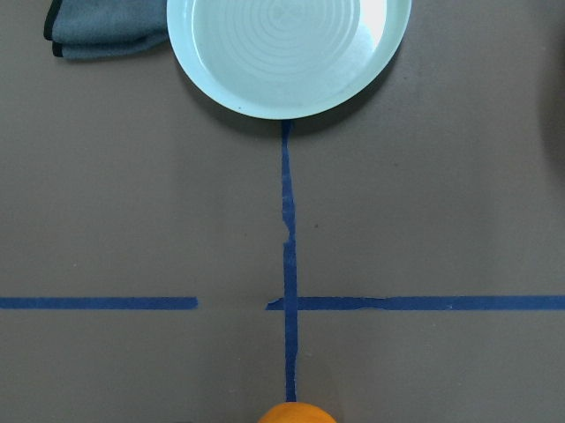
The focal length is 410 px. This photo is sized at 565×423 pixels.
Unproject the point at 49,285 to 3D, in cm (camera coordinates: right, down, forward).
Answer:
(-19.3, 6.3, 33.6)

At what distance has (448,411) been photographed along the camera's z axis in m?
0.285

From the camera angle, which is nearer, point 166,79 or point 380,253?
point 380,253

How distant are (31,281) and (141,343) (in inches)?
4.33

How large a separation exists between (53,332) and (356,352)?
0.798ft

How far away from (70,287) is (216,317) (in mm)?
126

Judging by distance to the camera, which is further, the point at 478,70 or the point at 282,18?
the point at 282,18

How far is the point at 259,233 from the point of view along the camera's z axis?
31.5cm

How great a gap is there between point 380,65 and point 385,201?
0.328 feet

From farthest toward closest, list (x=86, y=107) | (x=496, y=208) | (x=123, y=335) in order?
(x=86, y=107) > (x=123, y=335) > (x=496, y=208)

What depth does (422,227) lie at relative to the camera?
29.8 cm

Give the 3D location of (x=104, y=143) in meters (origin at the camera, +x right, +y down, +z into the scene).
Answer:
(-0.149, -0.056, 0.340)

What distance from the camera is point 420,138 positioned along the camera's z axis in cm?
30.4

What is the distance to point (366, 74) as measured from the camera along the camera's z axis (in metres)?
0.303

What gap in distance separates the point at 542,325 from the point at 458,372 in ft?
0.216

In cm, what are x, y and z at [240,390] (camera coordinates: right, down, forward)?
(-3.2, 13.6, 30.6)

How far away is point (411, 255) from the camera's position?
0.297 m

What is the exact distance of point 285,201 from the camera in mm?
314

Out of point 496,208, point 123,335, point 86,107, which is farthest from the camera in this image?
point 86,107

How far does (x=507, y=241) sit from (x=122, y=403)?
0.314 m

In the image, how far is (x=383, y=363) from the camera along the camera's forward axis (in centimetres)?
29.4

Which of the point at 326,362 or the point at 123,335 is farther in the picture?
the point at 123,335

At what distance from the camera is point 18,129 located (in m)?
0.353
